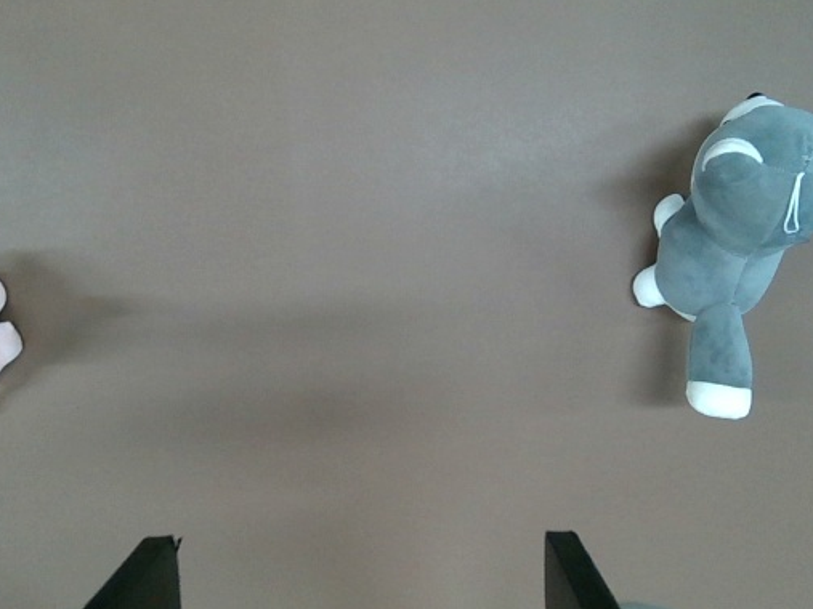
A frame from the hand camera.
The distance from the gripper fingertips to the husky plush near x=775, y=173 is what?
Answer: approx. 44.3 cm
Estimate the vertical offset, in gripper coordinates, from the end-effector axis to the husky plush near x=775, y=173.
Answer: up: 13.1 cm
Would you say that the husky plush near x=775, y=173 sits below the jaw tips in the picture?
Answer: no
